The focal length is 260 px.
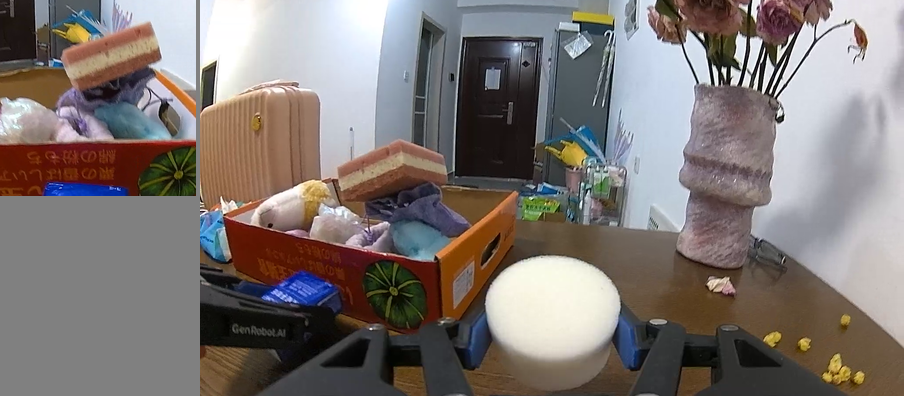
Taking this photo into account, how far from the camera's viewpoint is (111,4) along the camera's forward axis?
92.85 inches

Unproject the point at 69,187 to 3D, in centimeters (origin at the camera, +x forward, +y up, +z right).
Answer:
(14.6, -5.2, -1.6)

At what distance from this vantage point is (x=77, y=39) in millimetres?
2475

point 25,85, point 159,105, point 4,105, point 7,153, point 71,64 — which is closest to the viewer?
point 7,153

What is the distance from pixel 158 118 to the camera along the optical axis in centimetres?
32.5

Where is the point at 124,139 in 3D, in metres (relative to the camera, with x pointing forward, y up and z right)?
(0.232, -0.036, 0.023)

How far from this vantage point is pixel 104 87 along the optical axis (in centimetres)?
22.7

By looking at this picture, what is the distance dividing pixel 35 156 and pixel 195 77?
1070 mm

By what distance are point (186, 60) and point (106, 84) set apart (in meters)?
1.068

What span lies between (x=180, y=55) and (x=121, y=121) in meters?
1.111

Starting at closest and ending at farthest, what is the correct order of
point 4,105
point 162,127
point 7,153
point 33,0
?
point 7,153 < point 4,105 < point 162,127 < point 33,0

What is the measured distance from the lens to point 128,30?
19.2 centimetres

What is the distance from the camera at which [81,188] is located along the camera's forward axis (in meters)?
0.146

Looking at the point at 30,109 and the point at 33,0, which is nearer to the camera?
the point at 30,109

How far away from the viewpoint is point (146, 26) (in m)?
0.193

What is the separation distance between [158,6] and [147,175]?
143.6 cm

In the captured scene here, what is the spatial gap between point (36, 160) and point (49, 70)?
22.6 cm

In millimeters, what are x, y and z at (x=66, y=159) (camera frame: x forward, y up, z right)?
(169, -40, -21)

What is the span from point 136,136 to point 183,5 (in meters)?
1.135

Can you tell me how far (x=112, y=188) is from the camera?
0.487ft

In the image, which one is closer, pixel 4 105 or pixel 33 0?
pixel 4 105

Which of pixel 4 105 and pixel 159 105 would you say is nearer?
pixel 4 105

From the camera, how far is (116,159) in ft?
0.566
